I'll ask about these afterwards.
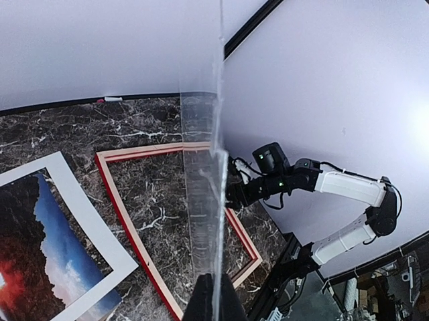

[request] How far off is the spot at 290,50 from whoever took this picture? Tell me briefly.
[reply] About 27.8 in from the camera.
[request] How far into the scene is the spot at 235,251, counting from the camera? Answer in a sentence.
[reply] I'd estimate 24.0 in.
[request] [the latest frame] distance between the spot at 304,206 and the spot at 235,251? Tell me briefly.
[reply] Best guess: 14.4 in.
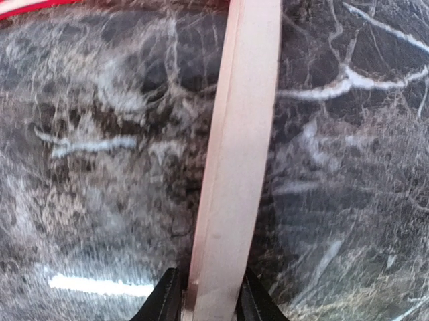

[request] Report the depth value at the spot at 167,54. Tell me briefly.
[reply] Depth: 3.7 in.
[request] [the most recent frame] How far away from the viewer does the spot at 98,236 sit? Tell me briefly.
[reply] Somewhere near 3.8 in.
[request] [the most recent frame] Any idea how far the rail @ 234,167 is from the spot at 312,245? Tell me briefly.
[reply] roughly 2.3 in
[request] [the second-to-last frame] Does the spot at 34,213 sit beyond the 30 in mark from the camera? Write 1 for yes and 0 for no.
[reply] 0
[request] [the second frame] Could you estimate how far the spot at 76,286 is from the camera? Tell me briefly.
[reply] Estimated at 3.9 in.
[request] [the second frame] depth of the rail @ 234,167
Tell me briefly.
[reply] Somewhere near 3.0 in.
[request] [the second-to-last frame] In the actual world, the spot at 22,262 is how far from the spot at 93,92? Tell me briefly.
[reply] Approximately 19.0 in.
